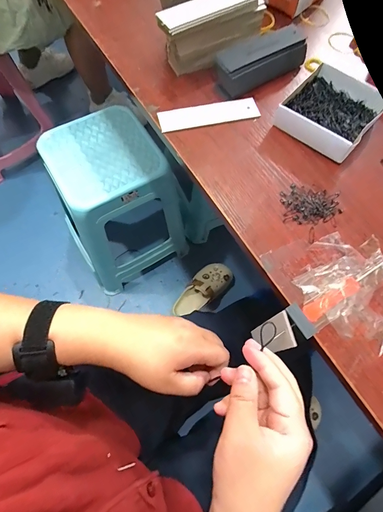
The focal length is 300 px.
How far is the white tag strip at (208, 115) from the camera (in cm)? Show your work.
Edges: (159, 122), (257, 107)
Physical size ≈ 12.2 cm
Apparent size = √((257 - 159)² + (122 - 107)²) = 99 px
Distance from the camera = focal length × physical size / apparent size = 300 × 12.2 / 99 = 37.0 cm
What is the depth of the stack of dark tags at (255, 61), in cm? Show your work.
Edges: (217, 81), (305, 36)
Physical size ≈ 12.6 cm
Apparent size = √((305 - 217)² + (81 - 36)²) = 99 px
Distance from the camera = focal length × physical size / apparent size = 300 × 12.6 / 99 = 38.2 cm
